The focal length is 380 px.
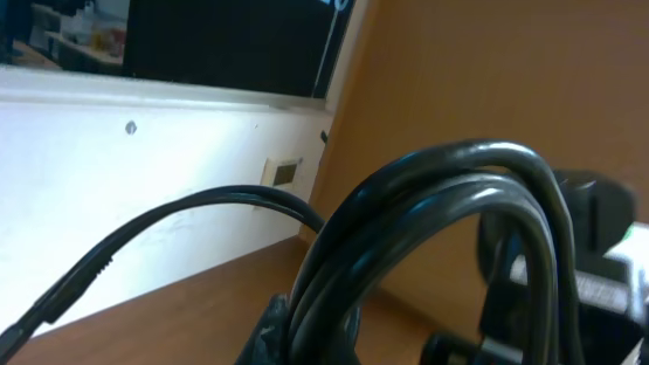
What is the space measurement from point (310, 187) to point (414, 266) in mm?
342

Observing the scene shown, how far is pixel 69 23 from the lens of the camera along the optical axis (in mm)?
479

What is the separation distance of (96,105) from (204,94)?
203 mm

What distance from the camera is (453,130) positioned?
869mm

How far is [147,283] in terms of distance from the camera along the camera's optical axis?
2.302ft

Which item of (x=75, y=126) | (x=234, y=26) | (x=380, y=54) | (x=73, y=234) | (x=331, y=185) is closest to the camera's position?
(x=75, y=126)

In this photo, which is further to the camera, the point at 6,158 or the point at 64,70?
the point at 64,70

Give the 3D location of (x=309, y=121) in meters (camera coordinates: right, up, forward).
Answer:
(-0.038, 0.150, 0.928)

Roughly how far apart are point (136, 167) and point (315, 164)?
0.52 meters

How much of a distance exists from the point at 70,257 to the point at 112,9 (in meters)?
0.37

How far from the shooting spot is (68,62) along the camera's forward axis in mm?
494

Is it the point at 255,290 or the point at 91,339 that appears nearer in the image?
the point at 91,339

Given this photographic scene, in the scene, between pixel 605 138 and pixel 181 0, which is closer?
pixel 181 0

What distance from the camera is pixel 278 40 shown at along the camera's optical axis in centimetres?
81.1

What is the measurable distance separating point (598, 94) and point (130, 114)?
32.22 inches

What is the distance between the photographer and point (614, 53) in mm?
708

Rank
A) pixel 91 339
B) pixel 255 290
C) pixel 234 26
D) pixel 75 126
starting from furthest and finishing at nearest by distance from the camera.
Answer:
pixel 255 290, pixel 234 26, pixel 91 339, pixel 75 126

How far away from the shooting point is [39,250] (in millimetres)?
505

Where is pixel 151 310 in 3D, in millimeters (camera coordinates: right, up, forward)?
(-315, -233, 674)

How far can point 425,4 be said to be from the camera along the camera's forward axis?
0.87 metres

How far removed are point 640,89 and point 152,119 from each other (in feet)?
2.75

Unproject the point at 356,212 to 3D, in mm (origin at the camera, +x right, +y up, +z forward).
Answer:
(7, -7, 87)

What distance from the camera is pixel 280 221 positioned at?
3.303 feet
